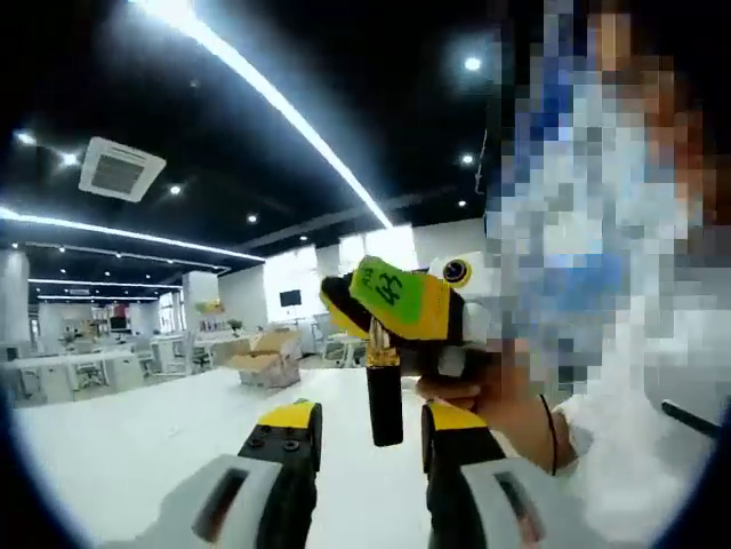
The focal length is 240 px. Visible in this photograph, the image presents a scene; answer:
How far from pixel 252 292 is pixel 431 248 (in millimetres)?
4316

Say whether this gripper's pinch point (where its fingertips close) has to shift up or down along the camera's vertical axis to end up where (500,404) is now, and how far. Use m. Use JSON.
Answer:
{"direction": "down", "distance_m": 0.051}

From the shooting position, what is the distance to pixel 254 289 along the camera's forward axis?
18.122 ft

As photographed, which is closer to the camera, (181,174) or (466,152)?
(181,174)

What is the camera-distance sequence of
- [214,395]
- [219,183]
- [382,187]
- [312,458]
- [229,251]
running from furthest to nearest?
[229,251] > [382,187] > [219,183] > [214,395] > [312,458]

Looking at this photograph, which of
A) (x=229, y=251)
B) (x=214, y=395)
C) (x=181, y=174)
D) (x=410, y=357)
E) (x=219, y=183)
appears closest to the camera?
(x=410, y=357)

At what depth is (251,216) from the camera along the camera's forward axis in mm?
3648

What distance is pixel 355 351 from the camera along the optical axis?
8.624 ft

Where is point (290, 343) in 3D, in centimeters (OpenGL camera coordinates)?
(-29.9, -20.0, -85.7)

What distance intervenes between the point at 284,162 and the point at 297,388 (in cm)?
279.0

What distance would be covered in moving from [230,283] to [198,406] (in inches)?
242.68

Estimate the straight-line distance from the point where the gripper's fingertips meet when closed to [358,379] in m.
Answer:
0.728

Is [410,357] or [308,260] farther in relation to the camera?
[308,260]

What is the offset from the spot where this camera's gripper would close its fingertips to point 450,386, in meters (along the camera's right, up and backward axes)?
(0.067, -0.026, -0.050)

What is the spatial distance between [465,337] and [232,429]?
56.6 cm

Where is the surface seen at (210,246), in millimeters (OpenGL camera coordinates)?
(-3096, 851, -3876)

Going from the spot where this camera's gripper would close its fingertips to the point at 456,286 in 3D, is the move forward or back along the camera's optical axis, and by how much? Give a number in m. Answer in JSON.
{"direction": "forward", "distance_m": 0.076}

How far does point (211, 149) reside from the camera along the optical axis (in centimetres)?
189.1

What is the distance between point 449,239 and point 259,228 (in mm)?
3693

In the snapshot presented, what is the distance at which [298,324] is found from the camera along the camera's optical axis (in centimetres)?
510.0

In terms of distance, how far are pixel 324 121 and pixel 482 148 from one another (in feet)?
6.735

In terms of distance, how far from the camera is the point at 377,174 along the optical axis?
10.500 ft

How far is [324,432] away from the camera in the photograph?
0.430 m

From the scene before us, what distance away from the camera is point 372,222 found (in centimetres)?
476.5

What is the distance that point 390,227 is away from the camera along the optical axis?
4613 millimetres

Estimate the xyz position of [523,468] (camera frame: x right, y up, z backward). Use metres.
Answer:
(0.045, -0.052, -0.045)

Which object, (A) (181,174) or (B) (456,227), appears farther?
(B) (456,227)
